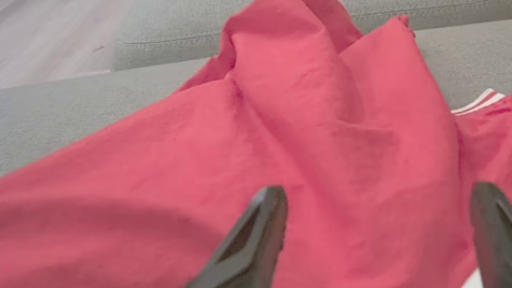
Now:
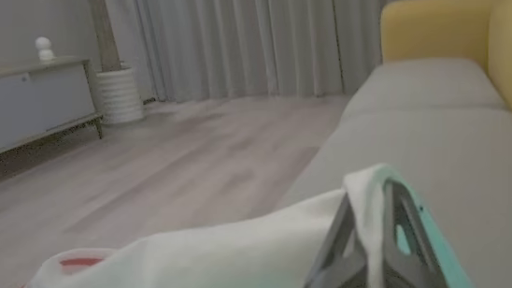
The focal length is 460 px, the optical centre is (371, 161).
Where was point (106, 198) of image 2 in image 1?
out of view
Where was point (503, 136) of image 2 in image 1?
out of view
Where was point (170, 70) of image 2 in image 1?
out of view
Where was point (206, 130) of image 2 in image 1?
out of view
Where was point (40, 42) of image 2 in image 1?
out of view
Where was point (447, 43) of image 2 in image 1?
out of view
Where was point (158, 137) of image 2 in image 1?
out of view
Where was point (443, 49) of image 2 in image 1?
out of view
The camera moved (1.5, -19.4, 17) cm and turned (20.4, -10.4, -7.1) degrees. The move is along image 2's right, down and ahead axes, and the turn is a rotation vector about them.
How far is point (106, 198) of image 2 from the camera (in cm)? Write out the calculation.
Same point in image 1: out of view, so can't triangulate
Depth by eye: about 185.9 cm
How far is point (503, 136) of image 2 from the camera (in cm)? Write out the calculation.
Same point in image 1: out of view, so can't triangulate
Depth by eye: about 108.2 cm
